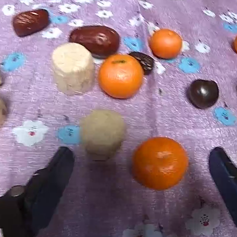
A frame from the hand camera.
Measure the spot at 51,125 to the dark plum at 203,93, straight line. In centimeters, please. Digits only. 12.5
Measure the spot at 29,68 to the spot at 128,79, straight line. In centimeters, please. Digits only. 9.6
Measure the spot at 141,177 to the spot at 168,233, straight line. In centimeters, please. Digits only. 4.4
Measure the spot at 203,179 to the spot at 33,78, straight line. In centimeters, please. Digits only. 16.4
